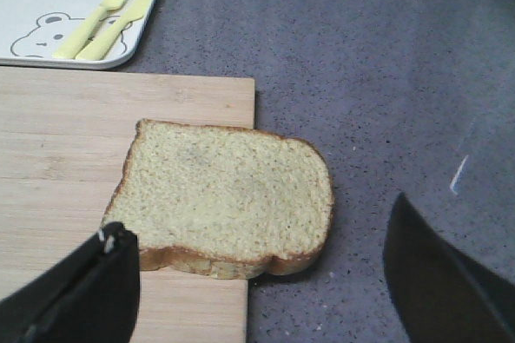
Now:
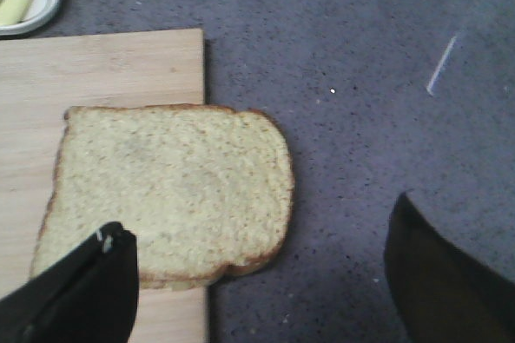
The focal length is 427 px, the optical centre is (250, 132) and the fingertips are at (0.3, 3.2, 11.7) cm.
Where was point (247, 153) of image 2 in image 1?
[292, 171]
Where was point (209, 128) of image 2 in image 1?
[259, 148]
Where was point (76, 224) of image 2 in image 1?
[140, 206]
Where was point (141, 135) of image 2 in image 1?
[200, 146]
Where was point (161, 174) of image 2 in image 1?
[216, 177]
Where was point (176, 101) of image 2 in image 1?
[232, 125]
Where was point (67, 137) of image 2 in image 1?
[137, 141]
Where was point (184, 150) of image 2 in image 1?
[237, 162]
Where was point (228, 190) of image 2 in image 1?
[275, 197]
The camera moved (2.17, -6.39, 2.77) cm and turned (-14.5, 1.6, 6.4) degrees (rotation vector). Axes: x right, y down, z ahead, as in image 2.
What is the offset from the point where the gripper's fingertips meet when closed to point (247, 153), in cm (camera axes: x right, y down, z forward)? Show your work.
In image 1: (292, 171)
Lens distortion: small
Corrected for the turn = (292, 171) rotated by (14.5, -1.6, -6.4) degrees = (278, 58)
Disparity in y = 58 - 153 = -95 px
Pixels from centre = 58 - 132 = -74 px
Depth = (focal length * move down - pixels from centre * move ahead) / disparity = (427 * (-6.39) - (-74) * 2.77) / (-95) = (-2728.53 - (-204.98)) / (-95) = -2523.55 / (-95) = 26.6 cm
Right of the camera = (x - centre x) * depth / focal length = (247 - 250) * 26.6 / 427 = -0.2 cm
Down from the camera = (y - centre y) * depth / focal length = (153 - 132) * 26.6 / 427 = 1.3 cm
From the fingertips = (right, down, depth) - fingertips = (-0.2, 1.3, 26.6) - (0.3, 3.2, 11.7) = (-0.5, -1.9, 14.9) cm
Between the fingers? no
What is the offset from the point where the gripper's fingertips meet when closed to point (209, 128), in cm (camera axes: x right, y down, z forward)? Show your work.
In image 1: (259, 148)
Lens distortion: small
Corrected for the turn = (259, 148) rotated by (14.5, -1.6, -6.4) degrees = (243, 38)
Disparity in y = 38 - 128 = -90 px
Pixels from centre = 38 - 132 = -94 px
Depth = (focal length * move down - pixels from centre * move ahead) / disparity = (427 * (-6.39) - (-94) * 2.77) / (-90) = (-2728.53 - (-260.38)) / (-90) = -2468.15 / (-90) = 27.4 cm
Right of the camera = (x - centre x) * depth / focal length = (209 - 250) * 27.4 / 427 = -2.6 cm
Down from the camera = (y - centre y) * depth / focal length = (128 - 132) * 27.4 / 427 = -0.3 cm
From the fingertips = (right, down, depth) - fingertips = (-2.6, -0.3, 27.4) - (0.3, 3.2, 11.7) = (-2.9, -3.5, 15.7) cm
Between the fingers? no
